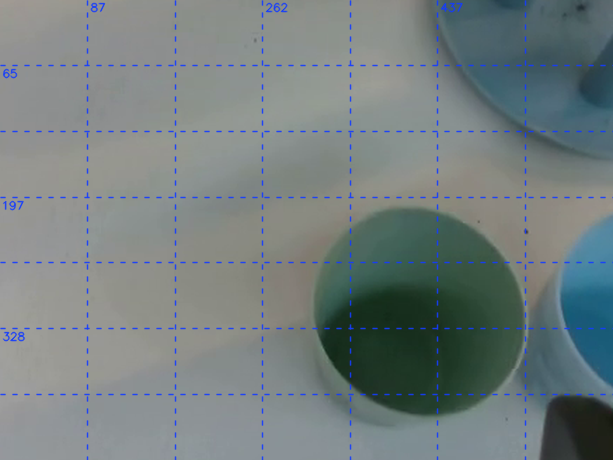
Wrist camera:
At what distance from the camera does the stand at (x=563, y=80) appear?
I'd say 0.438 m.
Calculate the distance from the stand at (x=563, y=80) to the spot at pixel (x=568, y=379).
Roughly 0.174 m in a straight line.
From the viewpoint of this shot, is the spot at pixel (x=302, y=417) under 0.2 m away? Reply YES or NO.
NO
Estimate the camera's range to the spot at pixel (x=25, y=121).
The camera is 0.416 m from the spot at pixel (x=25, y=121).
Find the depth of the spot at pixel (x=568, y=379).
0.331 m from the camera.
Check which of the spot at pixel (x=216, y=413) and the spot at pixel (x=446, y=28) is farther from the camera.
the spot at pixel (x=446, y=28)
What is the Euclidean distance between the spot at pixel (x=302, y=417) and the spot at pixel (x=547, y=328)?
roughly 0.113 m
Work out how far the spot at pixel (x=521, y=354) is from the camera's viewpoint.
The camera is 0.303 m from the spot at pixel (x=521, y=354).
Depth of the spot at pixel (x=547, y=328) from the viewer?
0.331 m, roughly.
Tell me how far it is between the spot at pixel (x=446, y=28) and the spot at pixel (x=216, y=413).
Straight line: 0.229 m.
